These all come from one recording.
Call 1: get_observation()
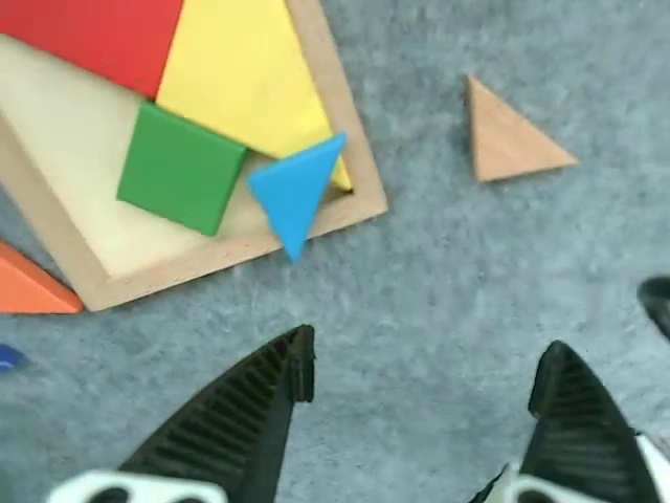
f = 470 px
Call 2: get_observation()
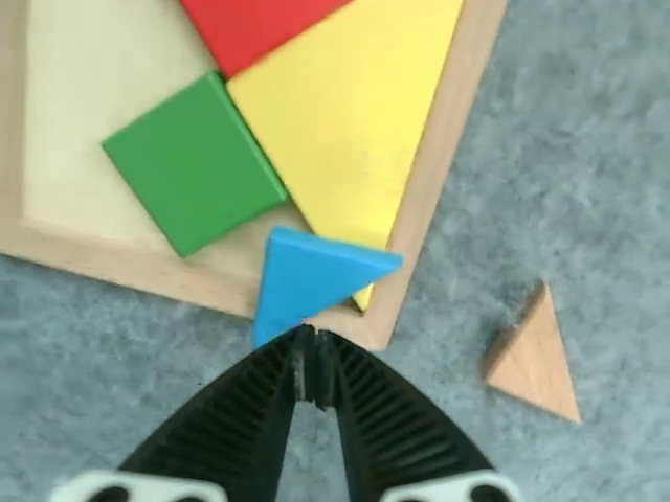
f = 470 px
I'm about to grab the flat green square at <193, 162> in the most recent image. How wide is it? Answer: Somewhere near 35 millimeters.
